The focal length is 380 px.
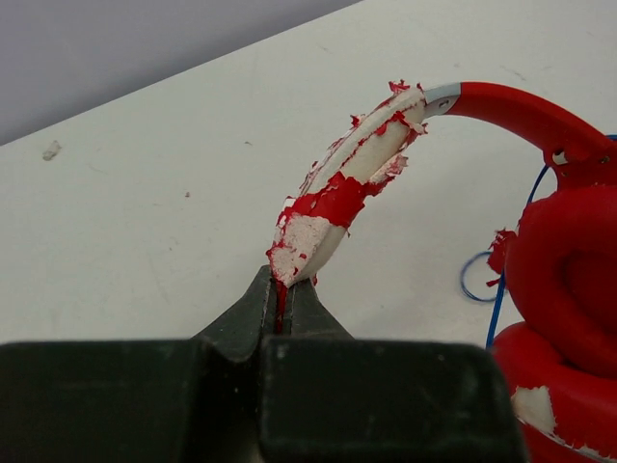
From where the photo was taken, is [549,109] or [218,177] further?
[218,177]

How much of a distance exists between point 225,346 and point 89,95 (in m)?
0.554

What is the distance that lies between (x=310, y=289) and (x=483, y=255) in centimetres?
27.1

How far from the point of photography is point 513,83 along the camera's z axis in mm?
417

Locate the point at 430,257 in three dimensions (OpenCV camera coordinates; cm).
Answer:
(11.7, 2.0, 34.3)

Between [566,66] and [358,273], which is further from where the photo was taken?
[566,66]

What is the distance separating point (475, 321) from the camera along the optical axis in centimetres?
31.1

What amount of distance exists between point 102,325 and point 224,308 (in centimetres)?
12.3

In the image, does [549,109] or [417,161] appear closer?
[549,109]

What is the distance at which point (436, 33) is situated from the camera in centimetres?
47.2

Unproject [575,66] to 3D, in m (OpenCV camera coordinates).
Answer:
(0.303, -0.187, 0.415)

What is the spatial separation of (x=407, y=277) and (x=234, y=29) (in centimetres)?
40.2

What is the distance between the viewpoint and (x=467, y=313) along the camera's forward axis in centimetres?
31.5

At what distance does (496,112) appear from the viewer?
14.5 centimetres

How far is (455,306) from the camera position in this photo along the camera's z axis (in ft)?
1.049

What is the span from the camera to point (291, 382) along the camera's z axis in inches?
1.27

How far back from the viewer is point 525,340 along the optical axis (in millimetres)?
159

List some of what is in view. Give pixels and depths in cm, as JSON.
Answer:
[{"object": "flaking red-and-white headband", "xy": [347, 183], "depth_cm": 12.6}]
